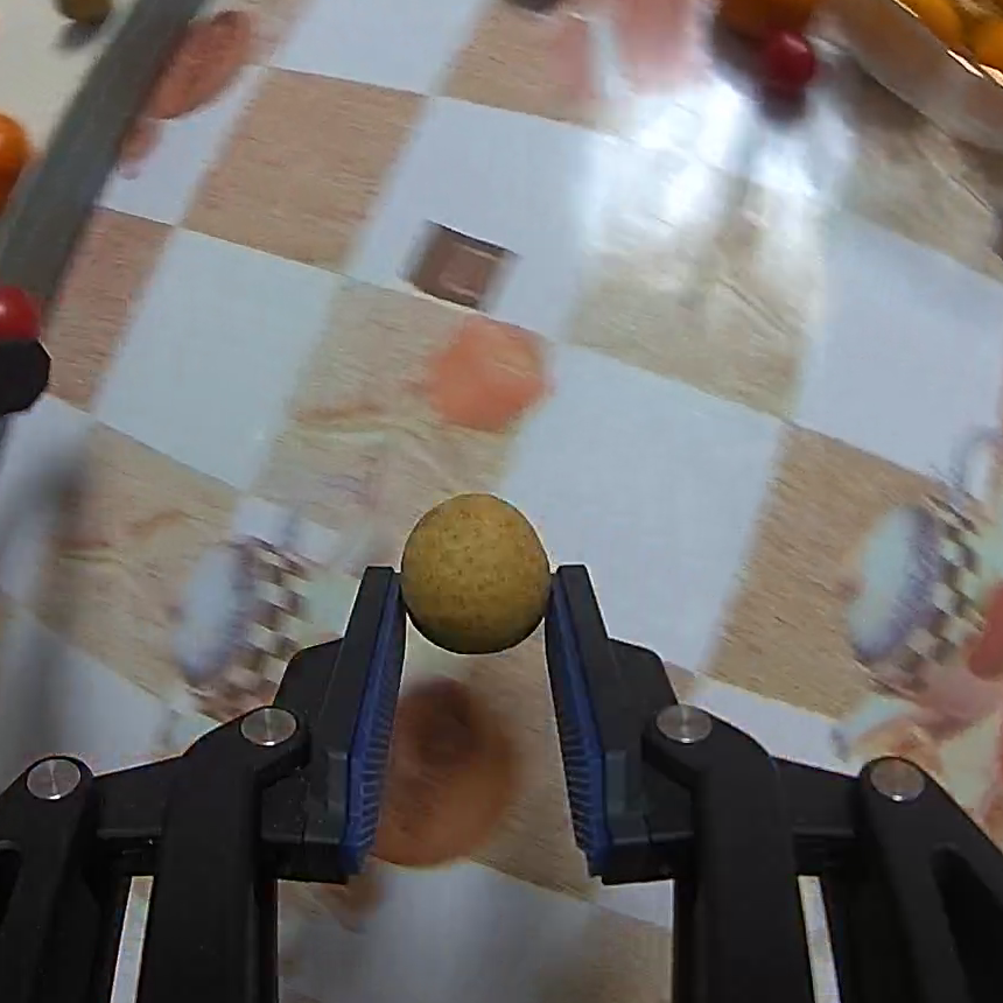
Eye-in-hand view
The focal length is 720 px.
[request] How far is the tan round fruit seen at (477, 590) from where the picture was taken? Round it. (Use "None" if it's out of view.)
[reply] 11 cm
